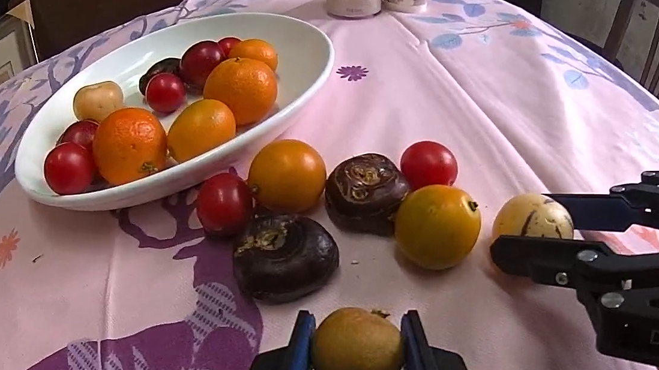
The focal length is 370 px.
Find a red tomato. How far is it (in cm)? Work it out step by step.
Location: (430, 162)
Opposite edges: (400, 167), (455, 160)
Size in the image = sqrt((455 - 400)^2 + (167 - 160)^2) = 55 px
Real size ≈ 2.9 cm
Distance = focal length * real size / size in the image = 370 * 2.9 / 55 = 19.5 cm
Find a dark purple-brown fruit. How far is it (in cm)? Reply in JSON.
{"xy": [367, 187], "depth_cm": 17.3}
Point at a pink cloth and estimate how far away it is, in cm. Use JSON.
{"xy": [69, 349], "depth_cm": 13.5}
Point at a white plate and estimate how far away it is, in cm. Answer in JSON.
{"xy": [306, 54], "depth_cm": 25.9}
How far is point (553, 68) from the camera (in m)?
0.29
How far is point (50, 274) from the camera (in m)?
0.16
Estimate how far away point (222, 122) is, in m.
0.18
